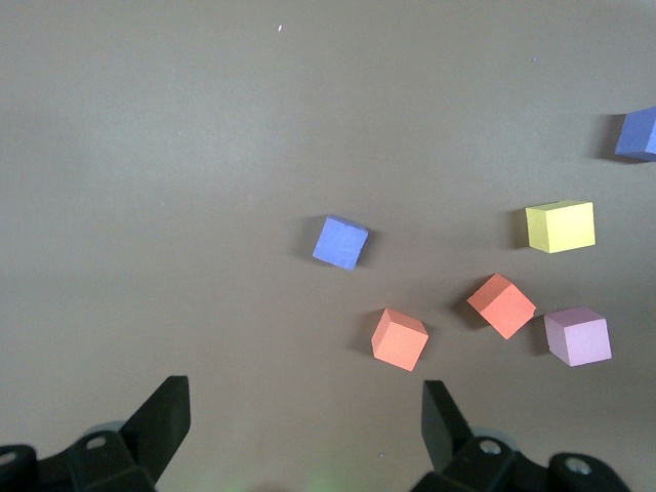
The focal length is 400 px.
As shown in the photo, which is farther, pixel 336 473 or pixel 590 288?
pixel 336 473

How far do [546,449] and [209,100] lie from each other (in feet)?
2.544

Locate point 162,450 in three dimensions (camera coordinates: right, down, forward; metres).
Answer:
(-0.055, 0.065, 0.129)

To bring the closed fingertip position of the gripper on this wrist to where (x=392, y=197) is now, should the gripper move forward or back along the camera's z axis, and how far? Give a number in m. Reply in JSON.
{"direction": "forward", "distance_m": 0.429}

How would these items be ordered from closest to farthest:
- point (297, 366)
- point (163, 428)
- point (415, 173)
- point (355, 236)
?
point (163, 428) → point (355, 236) → point (415, 173) → point (297, 366)

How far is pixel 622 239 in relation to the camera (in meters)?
0.601

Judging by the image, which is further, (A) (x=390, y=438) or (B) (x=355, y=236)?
(A) (x=390, y=438)

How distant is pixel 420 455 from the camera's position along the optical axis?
668mm

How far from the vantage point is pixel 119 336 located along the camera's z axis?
635mm

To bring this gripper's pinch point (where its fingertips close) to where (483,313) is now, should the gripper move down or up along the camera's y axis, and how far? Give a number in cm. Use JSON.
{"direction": "down", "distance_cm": 2.7}

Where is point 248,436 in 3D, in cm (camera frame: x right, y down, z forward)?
(-13.9, 31.2, 66.4)

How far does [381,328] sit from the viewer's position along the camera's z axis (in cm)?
59.5

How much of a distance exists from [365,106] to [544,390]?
534 millimetres

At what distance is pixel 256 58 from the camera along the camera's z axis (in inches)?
22.07

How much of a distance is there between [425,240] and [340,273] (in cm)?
13.9

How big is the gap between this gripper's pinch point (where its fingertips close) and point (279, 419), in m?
0.546

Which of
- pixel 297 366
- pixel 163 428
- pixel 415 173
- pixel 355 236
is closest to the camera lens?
pixel 163 428

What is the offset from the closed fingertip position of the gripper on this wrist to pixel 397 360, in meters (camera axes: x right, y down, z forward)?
(0.105, 0.096, 0.407)

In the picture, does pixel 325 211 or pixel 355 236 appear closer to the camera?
pixel 355 236

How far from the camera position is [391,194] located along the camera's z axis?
0.592m

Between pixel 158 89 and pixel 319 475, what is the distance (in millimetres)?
667

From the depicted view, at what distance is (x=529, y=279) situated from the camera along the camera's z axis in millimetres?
614

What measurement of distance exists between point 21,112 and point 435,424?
70.9 centimetres

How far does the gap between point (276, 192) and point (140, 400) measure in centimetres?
41.3

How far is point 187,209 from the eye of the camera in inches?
23.57

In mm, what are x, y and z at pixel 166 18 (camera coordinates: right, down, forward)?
(-231, -325, 552)

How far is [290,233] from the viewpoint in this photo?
0.604 meters
